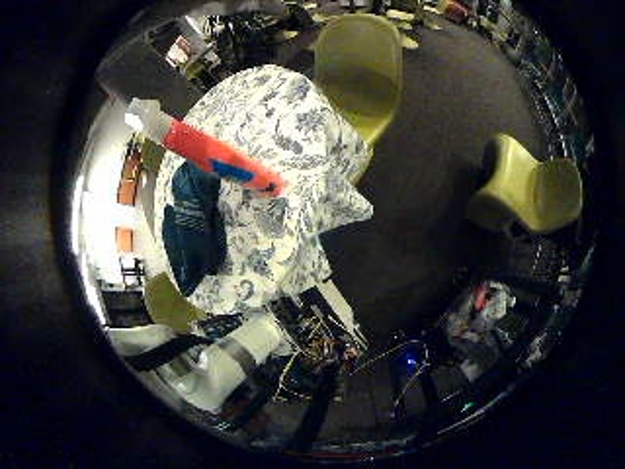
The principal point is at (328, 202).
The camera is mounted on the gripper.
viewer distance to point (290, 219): 27.7 cm
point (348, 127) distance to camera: 44.2 cm
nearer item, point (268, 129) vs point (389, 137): Point (268, 129)
